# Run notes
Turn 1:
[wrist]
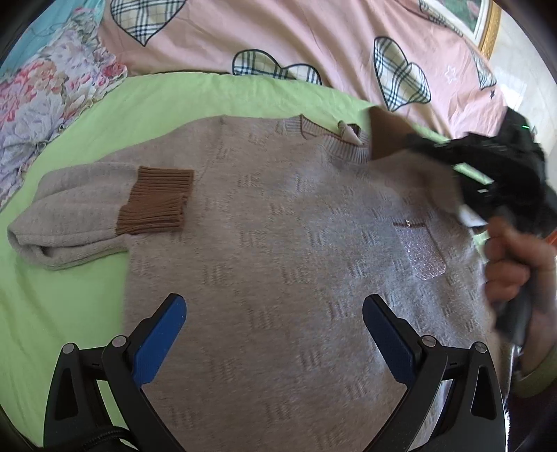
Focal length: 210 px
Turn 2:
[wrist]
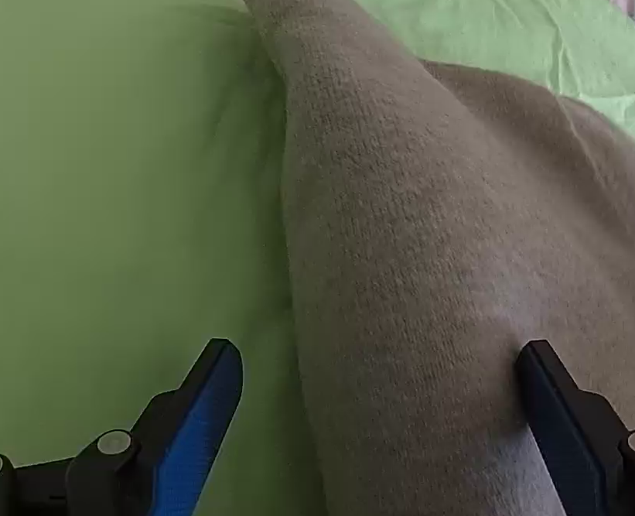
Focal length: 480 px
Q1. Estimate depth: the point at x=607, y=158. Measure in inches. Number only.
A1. 7.7

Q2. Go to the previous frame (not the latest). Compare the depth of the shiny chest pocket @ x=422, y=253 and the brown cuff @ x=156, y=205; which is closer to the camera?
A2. brown cuff

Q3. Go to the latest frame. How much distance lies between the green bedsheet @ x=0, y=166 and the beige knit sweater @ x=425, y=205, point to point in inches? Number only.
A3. 5.7

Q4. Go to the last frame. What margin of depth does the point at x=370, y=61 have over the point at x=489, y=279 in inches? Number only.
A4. 1.4

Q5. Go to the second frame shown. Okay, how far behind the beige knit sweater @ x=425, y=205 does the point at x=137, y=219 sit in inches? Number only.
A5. 1.1

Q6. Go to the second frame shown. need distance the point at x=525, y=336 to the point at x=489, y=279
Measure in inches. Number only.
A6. 0.7

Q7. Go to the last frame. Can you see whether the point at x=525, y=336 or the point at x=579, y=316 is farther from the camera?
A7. point at x=579, y=316

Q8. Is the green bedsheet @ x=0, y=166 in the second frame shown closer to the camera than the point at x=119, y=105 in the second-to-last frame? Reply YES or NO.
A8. YES

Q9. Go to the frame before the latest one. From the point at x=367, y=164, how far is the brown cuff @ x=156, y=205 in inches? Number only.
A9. 10.7

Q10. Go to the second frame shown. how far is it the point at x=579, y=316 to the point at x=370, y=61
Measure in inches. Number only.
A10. 4.5

